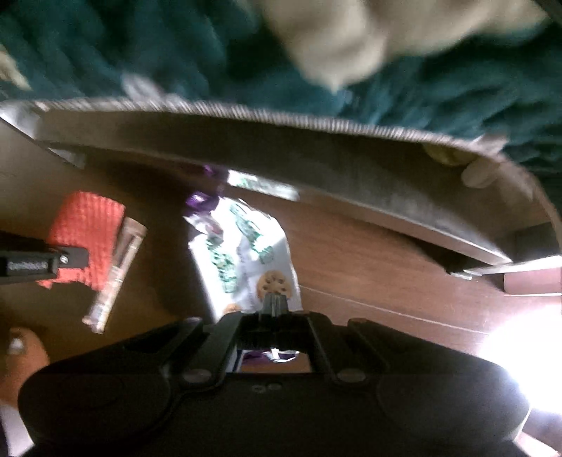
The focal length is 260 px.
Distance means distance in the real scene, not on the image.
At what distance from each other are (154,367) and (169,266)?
221 millimetres

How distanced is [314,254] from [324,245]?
1.4cm

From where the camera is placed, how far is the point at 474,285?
0.758ft

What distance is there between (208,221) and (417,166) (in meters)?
0.165

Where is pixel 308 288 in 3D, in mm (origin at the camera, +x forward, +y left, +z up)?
(252, -30, -48)

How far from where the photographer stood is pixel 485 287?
0.756ft

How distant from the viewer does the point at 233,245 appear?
8.78 inches

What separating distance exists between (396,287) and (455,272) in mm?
72

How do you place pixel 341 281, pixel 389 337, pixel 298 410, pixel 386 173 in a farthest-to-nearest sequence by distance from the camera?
pixel 341 281
pixel 386 173
pixel 389 337
pixel 298 410

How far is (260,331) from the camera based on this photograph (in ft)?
0.316

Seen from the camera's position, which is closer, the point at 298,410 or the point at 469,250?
the point at 298,410

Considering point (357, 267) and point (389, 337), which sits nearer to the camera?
point (389, 337)

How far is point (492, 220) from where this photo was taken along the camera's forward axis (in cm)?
14.1

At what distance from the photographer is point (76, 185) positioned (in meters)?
0.281

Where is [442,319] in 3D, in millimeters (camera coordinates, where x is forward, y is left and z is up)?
(230, -176, -86)

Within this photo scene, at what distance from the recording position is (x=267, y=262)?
0.231m

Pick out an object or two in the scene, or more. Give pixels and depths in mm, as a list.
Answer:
- wooden floor (368, 253): 251 mm
- cookie wrapper (246, 253): 227 mm

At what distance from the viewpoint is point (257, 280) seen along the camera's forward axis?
0.763 ft
